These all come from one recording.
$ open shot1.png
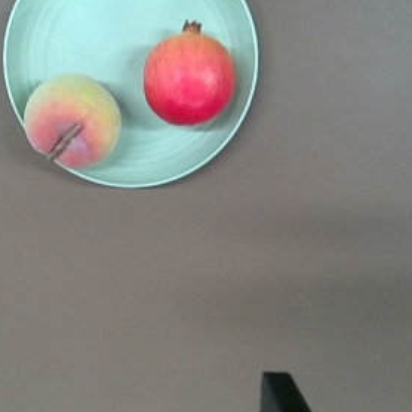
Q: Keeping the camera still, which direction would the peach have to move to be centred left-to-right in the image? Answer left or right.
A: right
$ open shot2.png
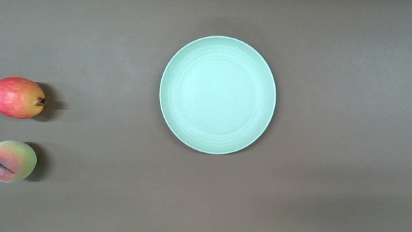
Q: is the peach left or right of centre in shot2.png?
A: left
